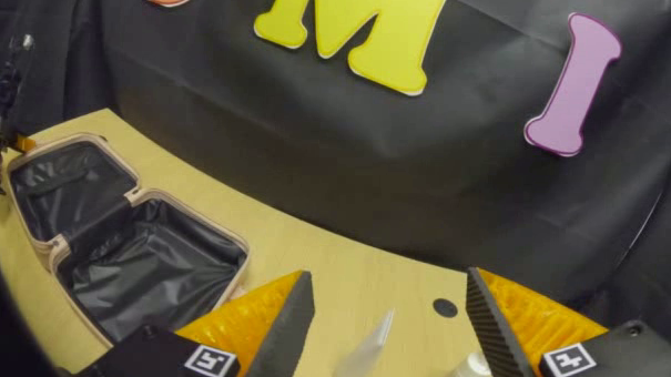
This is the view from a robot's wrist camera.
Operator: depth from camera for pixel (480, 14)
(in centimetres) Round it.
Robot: 56 centimeters
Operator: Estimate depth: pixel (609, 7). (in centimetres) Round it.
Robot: 49 centimeters
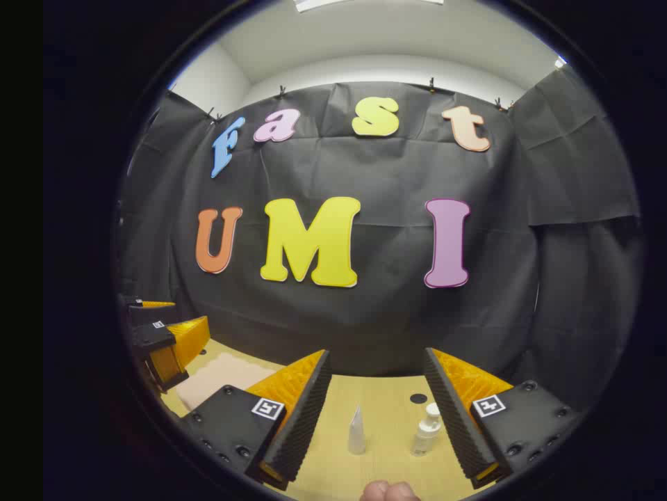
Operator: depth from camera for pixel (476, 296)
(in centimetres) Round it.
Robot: 65 centimeters
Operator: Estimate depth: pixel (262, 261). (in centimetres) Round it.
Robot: 83 centimeters
